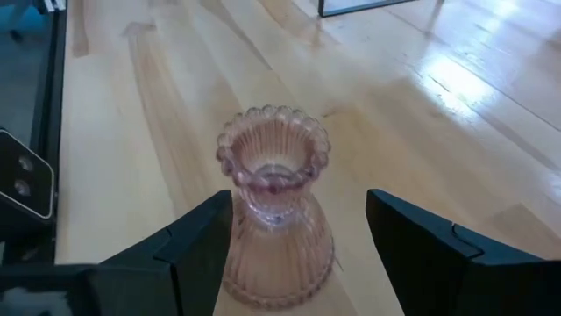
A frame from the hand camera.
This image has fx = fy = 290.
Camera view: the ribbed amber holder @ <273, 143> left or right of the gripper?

Left.

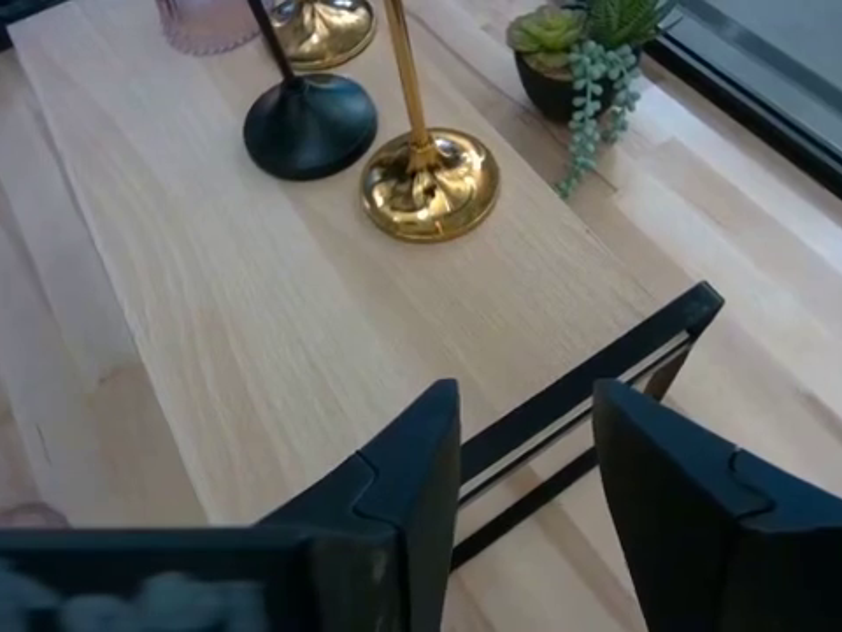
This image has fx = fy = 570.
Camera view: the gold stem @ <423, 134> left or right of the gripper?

Left.

